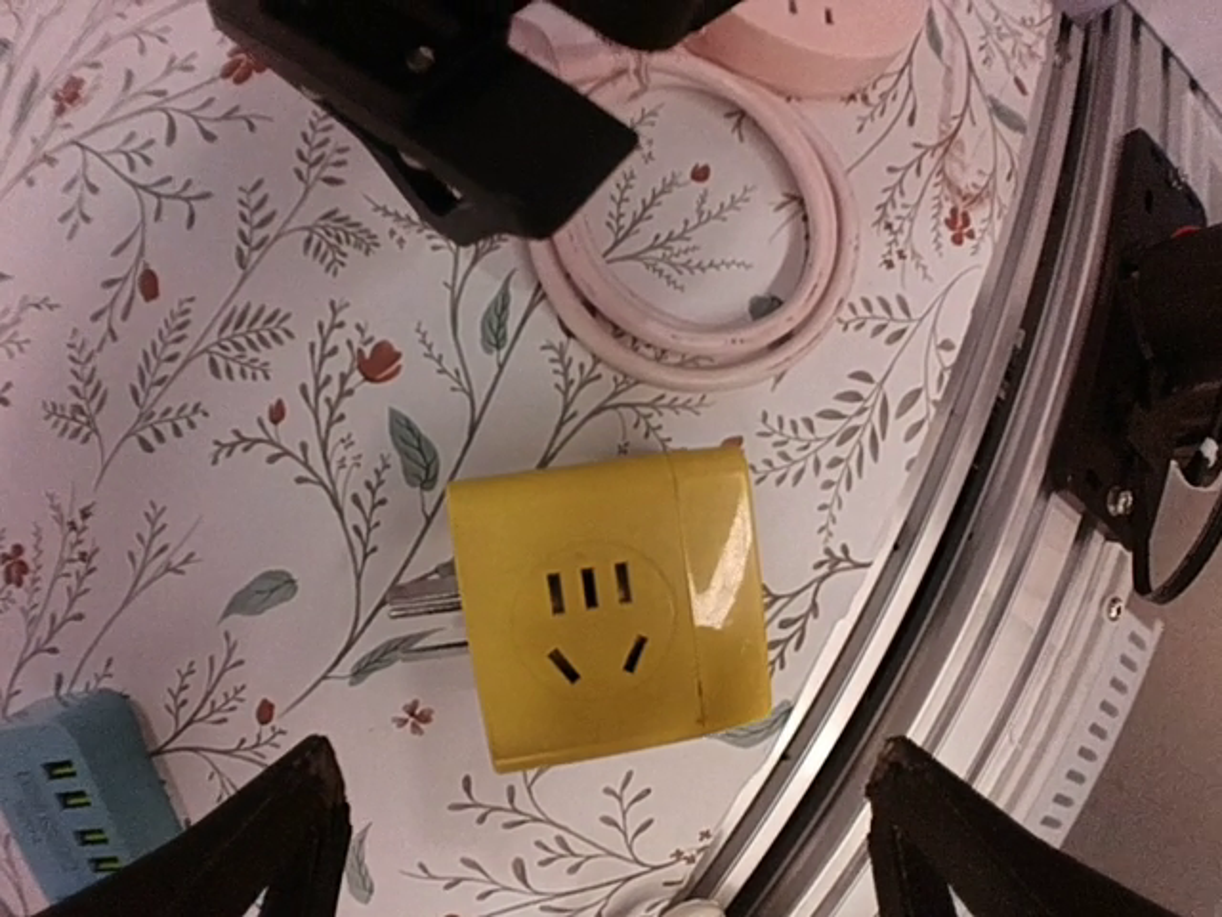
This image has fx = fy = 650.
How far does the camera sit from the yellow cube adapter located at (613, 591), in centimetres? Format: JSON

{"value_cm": 11.9}

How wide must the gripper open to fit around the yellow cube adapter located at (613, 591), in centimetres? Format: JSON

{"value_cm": 5.7}

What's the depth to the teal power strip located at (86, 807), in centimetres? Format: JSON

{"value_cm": 12.2}

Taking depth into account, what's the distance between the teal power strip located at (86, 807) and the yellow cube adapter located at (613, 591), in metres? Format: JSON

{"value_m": 0.163}

